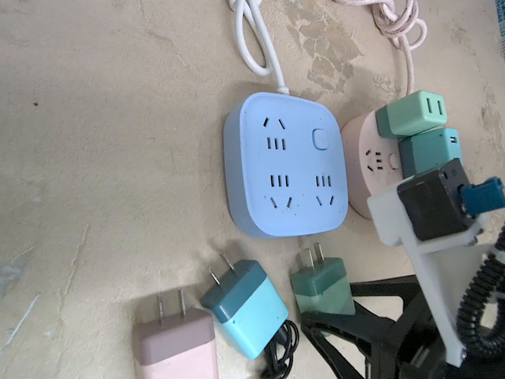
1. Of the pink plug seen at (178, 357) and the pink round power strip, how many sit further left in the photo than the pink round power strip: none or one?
One
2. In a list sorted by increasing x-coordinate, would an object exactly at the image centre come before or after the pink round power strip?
Before
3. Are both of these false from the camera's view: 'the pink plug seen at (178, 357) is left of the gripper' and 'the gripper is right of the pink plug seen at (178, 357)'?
No
